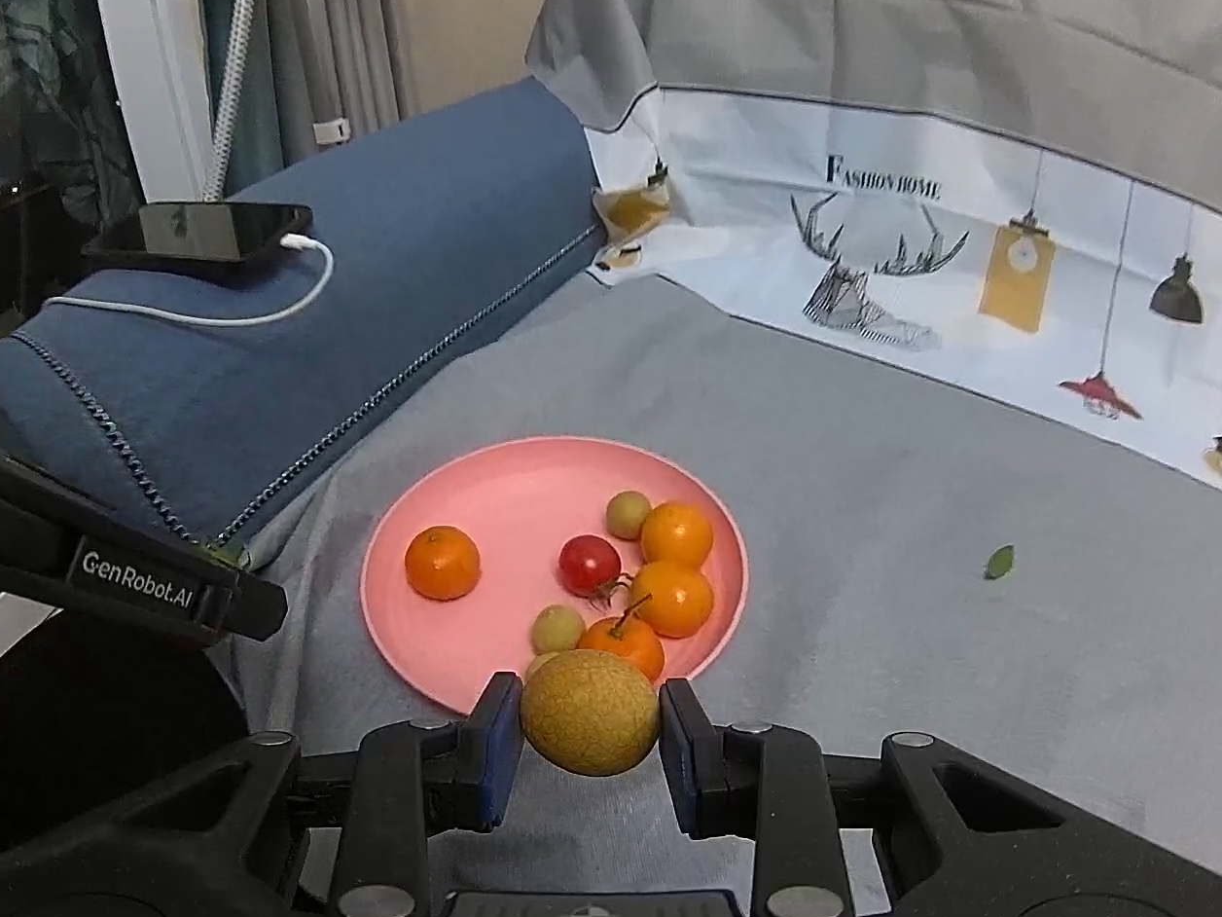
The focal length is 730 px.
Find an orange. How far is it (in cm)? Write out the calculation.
Position in the image: (440, 558)
Endpoints: (405, 563), (480, 563)
Size in pixels = 480 - 405 = 75 px
Real size ≈ 3.9 cm
Depth = focal length * real size / size in pixels = 730 * 3.9 / 75 = 38.0 cm
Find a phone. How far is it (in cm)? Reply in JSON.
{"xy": [186, 237], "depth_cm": 37.0}
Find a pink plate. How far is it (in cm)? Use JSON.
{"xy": [537, 492], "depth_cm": 43.2}
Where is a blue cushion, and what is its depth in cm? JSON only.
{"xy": [455, 215], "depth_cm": 49.9}
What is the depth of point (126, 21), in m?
0.732
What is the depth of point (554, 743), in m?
0.132
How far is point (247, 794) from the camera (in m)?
0.075
